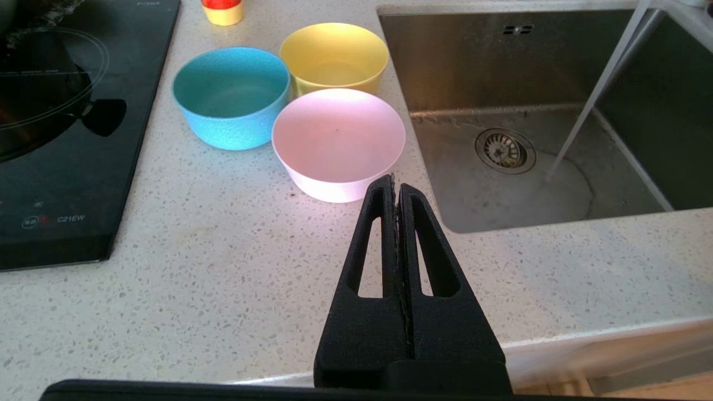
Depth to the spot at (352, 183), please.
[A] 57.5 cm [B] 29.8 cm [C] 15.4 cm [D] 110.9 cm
B
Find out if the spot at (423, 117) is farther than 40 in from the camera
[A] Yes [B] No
B
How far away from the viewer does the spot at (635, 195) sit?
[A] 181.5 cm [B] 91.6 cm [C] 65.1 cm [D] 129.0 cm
C
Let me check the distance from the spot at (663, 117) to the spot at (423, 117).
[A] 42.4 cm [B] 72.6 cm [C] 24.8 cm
A
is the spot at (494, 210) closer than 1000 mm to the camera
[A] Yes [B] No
A
